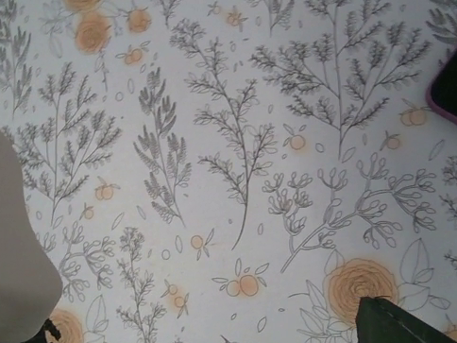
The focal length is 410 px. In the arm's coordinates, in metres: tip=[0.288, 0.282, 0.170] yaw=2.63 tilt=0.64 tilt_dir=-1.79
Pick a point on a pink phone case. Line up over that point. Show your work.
Pink phone case: at (437, 109)
Where the gripper would land: (267, 278)
Offset right in the picture ≈ 0.101 m
Offset up in the picture ≈ 0.094 m
Picture right, in the arm's axes = (cos(yaw), sin(yaw)) = (cos(2.63), sin(2.63)) = (-0.872, 0.490)
Picture up, in the arm's axes = (-sin(yaw), cos(yaw)) = (-0.490, -0.872)
Move = offset right × picture right + offset up × picture up = 0.101 × (-0.872, 0.490) + 0.094 × (-0.490, -0.872) = (-0.134, -0.032) m
New position = tip + move = (0.288, 0.282) + (-0.134, -0.032) = (0.154, 0.250) m
Distance to move = √((-0.134)² + (-0.032)²) = 0.138 m
Lined up to begin with (within 0.02 m)? 0.138 ≥ 0.02, so no
